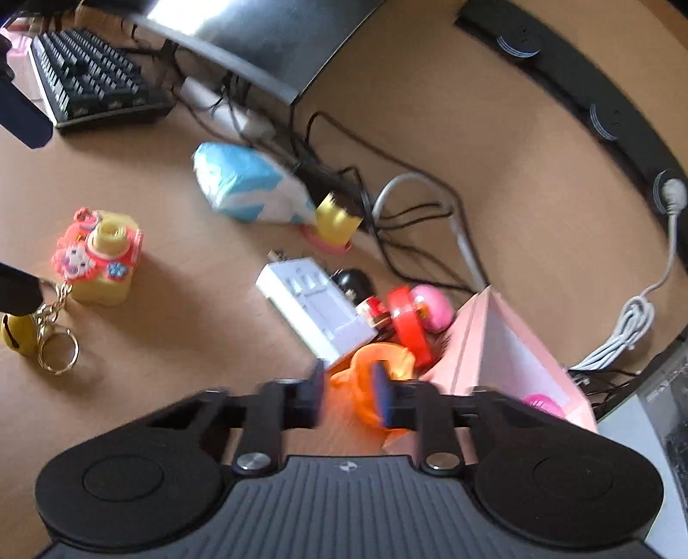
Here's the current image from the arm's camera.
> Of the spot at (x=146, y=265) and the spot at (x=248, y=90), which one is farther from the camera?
The spot at (x=248, y=90)
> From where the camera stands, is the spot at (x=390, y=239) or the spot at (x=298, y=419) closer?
The spot at (x=298, y=419)
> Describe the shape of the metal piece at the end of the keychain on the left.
It is a round ring.
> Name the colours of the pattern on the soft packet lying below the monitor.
Blue and white
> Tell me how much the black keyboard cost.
I can't tell the keyboard's price from a photo.
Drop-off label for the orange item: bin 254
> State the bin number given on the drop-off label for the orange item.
The label gives bin 254.
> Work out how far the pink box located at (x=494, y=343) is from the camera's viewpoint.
About 0.299 m
